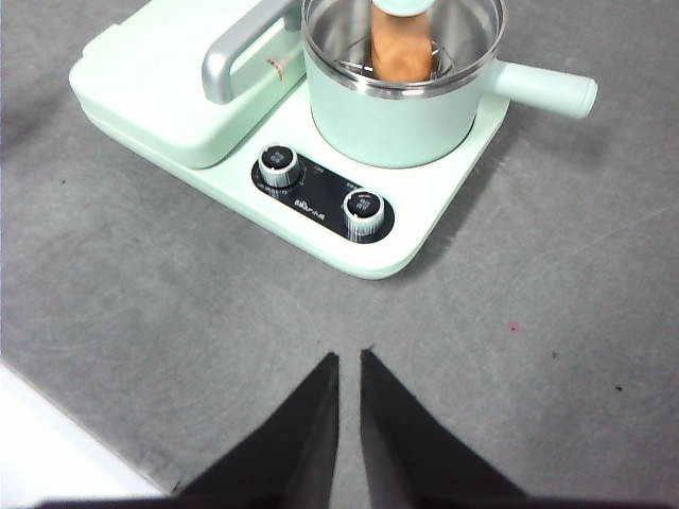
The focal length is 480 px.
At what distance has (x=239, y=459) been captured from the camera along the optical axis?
0.247ft

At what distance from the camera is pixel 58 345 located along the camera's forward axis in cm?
40.1

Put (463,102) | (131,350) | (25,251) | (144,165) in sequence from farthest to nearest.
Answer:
(144,165)
(25,251)
(131,350)
(463,102)

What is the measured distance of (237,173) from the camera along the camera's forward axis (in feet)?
1.356

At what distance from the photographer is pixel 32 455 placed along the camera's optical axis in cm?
36.0

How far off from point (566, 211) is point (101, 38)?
468mm

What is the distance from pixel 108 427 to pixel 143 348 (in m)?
0.064

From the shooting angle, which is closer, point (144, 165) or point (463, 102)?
point (463, 102)

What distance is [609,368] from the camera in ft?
1.278

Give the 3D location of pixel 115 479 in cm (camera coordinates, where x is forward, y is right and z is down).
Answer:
(35.2, -17.1, 16.7)

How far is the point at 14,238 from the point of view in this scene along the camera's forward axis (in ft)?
1.479

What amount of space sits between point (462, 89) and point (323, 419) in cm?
32.1

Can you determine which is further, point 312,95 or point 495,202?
point 495,202

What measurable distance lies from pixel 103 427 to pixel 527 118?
1.628 ft

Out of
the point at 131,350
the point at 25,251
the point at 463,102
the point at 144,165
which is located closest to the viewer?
the point at 463,102

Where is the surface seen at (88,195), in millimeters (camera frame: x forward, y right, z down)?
(473, -255, -56)

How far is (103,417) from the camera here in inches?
14.68

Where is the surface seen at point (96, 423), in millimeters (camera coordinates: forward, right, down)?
(371, -194, 132)

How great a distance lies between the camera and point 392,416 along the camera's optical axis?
88 millimetres

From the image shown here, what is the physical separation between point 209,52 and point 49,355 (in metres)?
0.281

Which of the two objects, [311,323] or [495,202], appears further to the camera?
[495,202]

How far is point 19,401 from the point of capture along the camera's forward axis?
37.9 cm

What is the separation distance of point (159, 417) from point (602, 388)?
348mm
